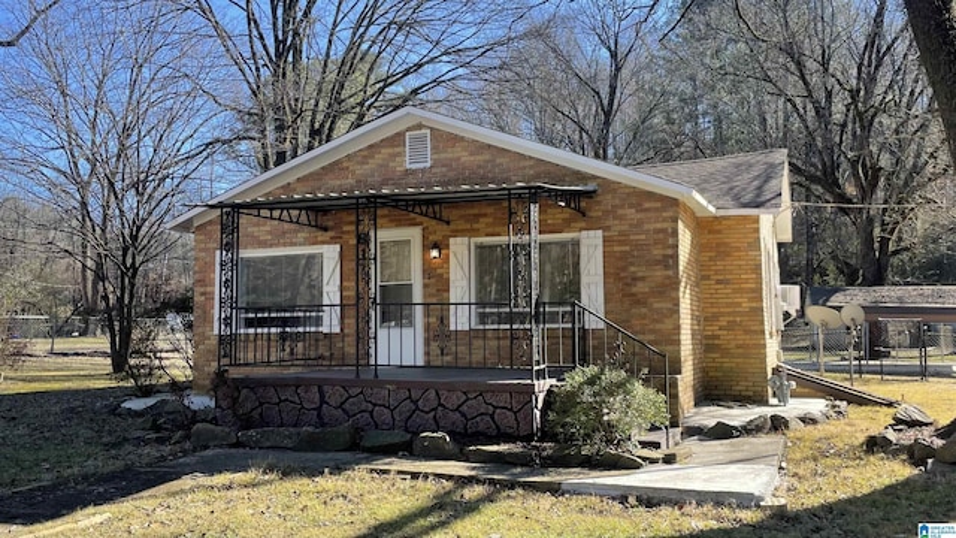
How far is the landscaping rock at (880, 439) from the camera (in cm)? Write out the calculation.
Endpoints: (864, 448), (896, 435)
Actual size ≈ 38.9 cm
Size in pixels = √((896 - 864)² + (448 - 435)²) = 35 px
Focal length ≈ 750 px
Depth = focal length · actual size / size in pixels = 750 · 38.9 / 35 = 833.6 cm
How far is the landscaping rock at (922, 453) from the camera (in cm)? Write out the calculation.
Endpoints: (907, 452), (936, 452)
Actual size ≈ 30.2 cm
Size in pixels = 936 - 907 = 29 px
Depth = focal length · actual size / size in pixels = 750 · 30.2 / 29 = 781.0 cm
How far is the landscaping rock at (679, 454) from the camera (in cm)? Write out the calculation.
Endpoints: (661, 459), (692, 451)
Actual size ≈ 34.1 cm
Size in pixels = √((692 - 661)² + (459 - 451)²) = 32 px
Depth = focal length · actual size / size in pixels = 750 · 34.1 / 32 = 799.2 cm
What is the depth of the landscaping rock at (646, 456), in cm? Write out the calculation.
Endpoints: (633, 452), (663, 457)
Actual size ≈ 32.4 cm
Size in pixels = √((663 - 633)² + (457 - 452)²) = 30 px
Depth = focal length · actual size / size in pixels = 750 · 32.4 / 30 = 810.0 cm
